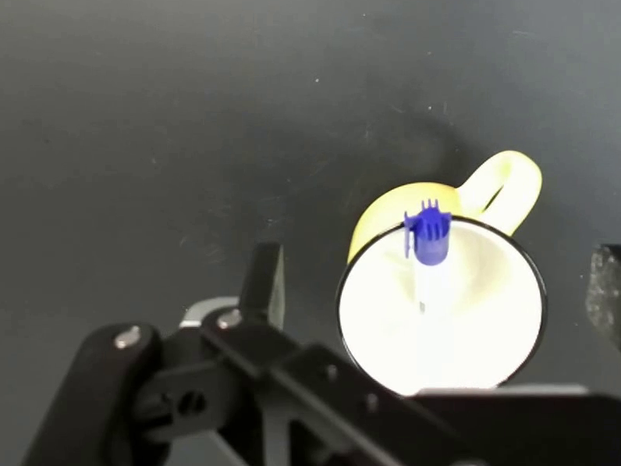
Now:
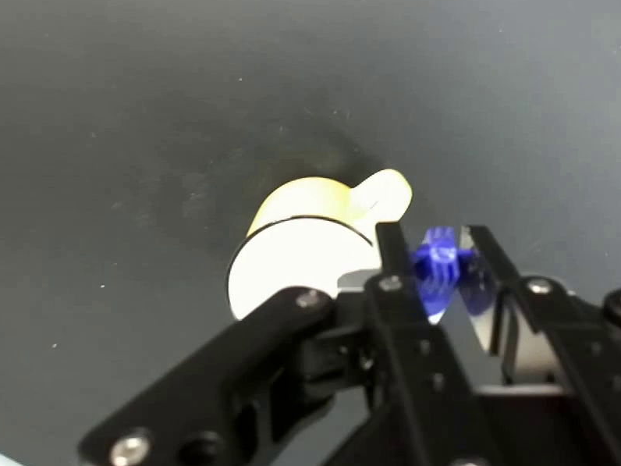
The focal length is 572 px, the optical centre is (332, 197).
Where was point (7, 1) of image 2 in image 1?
[55, 18]
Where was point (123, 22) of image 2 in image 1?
[182, 28]
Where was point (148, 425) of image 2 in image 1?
on the gripper
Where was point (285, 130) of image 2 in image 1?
[372, 134]
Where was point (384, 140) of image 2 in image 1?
[489, 135]
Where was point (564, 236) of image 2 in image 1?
out of view
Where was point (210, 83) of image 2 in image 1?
[282, 87]
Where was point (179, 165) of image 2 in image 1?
[252, 186]
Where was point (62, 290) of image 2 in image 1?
hidden
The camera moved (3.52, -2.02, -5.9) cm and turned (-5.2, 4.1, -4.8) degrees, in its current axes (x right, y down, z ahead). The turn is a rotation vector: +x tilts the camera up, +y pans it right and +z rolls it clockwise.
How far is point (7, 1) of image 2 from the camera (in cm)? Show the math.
Match in image 1: (55, 18)
Lens distortion: small
With the camera's turn undone = (55, 18) rotated by (5.2, -4.1, 4.8) degrees = (11, -76)
Disparity in y = -76 - 1 = -77 px
Pixels from centre = -76 - 197 = -273 px
Depth = (focal length × move down - pixels from centre × move ahead) / disparity = (572 × (-2.02) - (-273) × (-5.9)) / (-77) = (-1155.44 - 1610.7) / (-77) = -2766.14 / (-77) = 35.9 cm
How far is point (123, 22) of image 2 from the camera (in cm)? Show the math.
Match in image 1: (182, 28)
Lens distortion: small
With the camera's turn undone = (182, 28) rotated by (5.2, -4.1, 4.8) degrees = (149, -49)
Disparity in y = -49 - 22 = -71 px
Pixels from centre = -49 - 197 = -246 px
Depth = (focal length × move down - pixels from centre × move ahead) / disparity = (572 × (-2.02) - (-246) × (-5.9)) / (-71) = (-1155.44 - 1451.4) / (-71) = -2606.84 / (-71) = 36.7 cm
